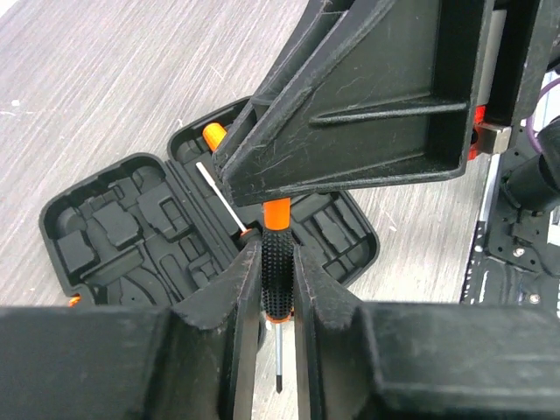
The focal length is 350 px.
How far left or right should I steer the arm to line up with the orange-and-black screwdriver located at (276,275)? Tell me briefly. I'd say 0.001 m right.
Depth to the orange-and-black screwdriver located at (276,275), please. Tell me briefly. The orange-and-black screwdriver located at (276,275) sits about 0.138 m away.
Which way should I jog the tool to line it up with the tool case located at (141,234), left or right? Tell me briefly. Left, no doubt.
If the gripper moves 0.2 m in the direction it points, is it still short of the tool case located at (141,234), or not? No.
